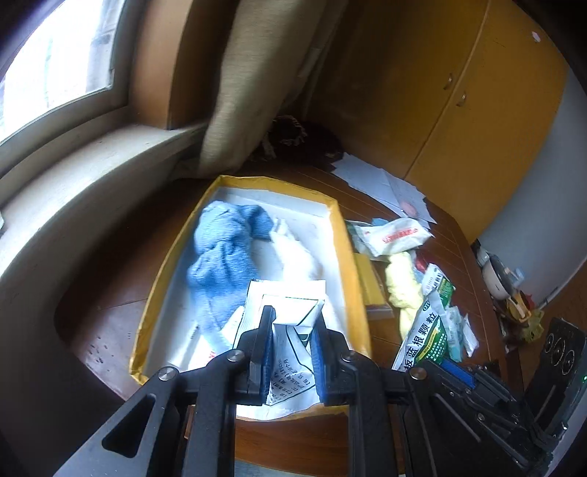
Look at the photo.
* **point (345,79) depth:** 52.7 centimetres
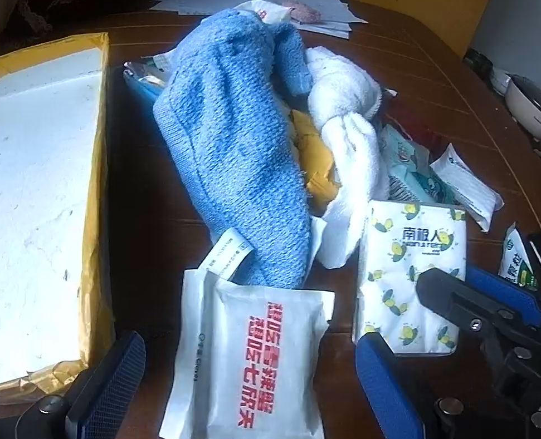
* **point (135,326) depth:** 15.5 centimetres
